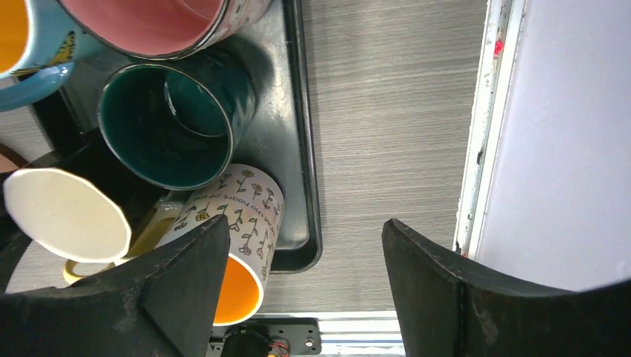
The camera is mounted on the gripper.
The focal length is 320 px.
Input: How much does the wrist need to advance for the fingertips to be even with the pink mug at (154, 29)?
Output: 0.103 metres
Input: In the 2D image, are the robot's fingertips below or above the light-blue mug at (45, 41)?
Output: below
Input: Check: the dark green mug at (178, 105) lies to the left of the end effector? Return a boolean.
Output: true
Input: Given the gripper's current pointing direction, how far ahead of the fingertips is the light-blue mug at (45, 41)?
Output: 0.075 metres
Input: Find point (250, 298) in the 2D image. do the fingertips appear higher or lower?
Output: higher
